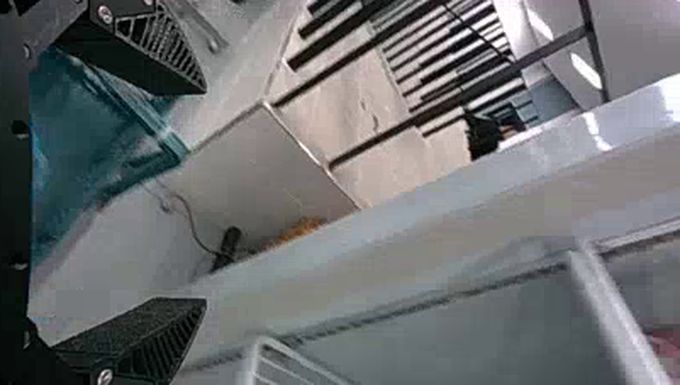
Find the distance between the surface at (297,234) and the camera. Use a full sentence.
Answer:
The camera is separated from the surface at (297,234) by 1274 mm.
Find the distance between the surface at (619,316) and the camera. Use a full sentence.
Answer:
The camera is separated from the surface at (619,316) by 190 mm.
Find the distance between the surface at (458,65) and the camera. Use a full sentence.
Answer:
The camera is separated from the surface at (458,65) by 3470 mm.
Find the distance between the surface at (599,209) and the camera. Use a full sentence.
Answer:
The camera is separated from the surface at (599,209) by 233 mm.
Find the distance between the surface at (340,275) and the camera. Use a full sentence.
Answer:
The camera is separated from the surface at (340,275) by 297 mm.
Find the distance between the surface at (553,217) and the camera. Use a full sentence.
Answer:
The camera is separated from the surface at (553,217) by 240 mm.
